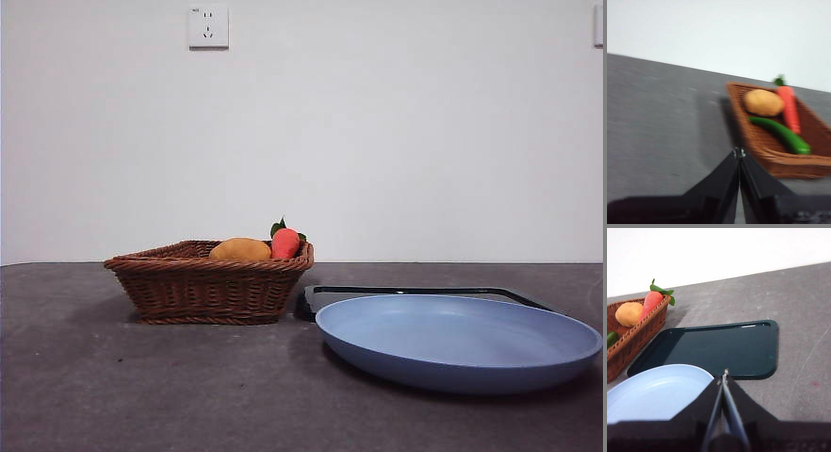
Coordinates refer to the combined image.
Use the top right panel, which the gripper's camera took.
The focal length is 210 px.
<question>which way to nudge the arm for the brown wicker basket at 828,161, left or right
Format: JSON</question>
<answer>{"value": "right"}</answer>
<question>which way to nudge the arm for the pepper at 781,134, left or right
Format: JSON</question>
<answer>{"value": "right"}</answer>
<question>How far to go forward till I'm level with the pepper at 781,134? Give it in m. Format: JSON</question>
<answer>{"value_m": 0.258}</answer>
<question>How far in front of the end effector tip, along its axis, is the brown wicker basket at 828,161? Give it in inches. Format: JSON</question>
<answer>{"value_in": 6.1}</answer>
